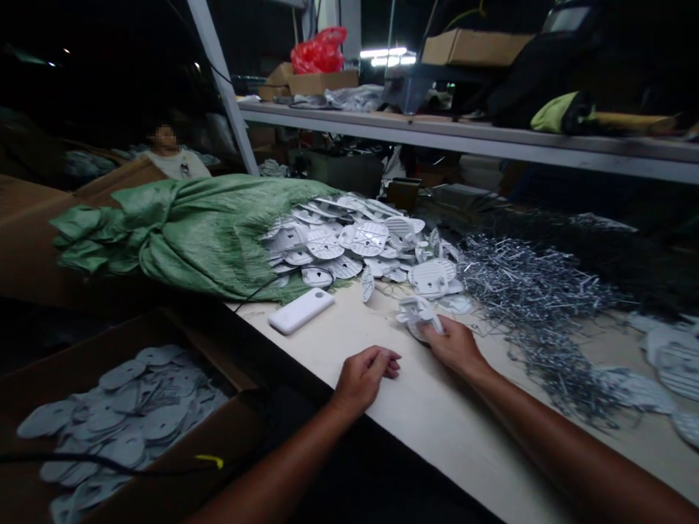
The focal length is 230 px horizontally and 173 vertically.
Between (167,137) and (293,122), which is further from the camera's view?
(167,137)

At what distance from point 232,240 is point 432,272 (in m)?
0.502

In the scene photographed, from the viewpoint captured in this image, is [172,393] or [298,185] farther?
[172,393]

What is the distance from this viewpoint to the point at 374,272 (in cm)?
56.2

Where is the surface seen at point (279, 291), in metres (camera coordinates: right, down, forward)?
(-0.168, 0.095, 0.565)

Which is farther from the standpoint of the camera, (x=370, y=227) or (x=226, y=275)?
(x=370, y=227)

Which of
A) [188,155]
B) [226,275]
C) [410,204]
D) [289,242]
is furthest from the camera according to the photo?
[188,155]

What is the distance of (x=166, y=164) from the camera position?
1.586 metres

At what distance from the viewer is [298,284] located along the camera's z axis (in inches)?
24.14

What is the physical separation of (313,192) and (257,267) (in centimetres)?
31.0

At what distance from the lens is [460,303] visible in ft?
1.847

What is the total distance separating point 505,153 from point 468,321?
0.446 meters

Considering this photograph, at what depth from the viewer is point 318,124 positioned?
1.842 feet

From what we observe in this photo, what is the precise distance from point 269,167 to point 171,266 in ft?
7.923

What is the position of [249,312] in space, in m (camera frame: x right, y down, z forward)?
(-0.228, 0.153, 0.538)

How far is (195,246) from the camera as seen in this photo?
1.750ft

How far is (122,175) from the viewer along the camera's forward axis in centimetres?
70.8

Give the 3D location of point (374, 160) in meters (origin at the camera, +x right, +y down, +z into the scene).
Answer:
(0.105, -0.550, 0.942)

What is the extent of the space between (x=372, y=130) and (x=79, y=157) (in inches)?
117.96

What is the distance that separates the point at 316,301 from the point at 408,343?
23.4 centimetres

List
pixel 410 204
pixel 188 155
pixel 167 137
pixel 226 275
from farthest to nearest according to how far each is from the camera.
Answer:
pixel 188 155 > pixel 167 137 > pixel 410 204 > pixel 226 275

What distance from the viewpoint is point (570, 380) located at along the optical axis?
375 mm

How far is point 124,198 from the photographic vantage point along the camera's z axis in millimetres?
564
